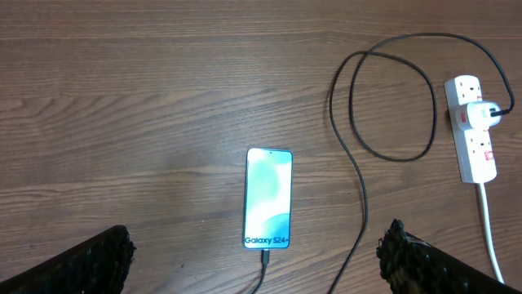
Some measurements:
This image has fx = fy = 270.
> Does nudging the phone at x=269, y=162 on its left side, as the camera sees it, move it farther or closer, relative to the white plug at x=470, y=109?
closer
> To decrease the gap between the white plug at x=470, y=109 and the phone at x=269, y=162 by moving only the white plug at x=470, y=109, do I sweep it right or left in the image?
left
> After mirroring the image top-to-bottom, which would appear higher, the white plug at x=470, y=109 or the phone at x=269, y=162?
the phone
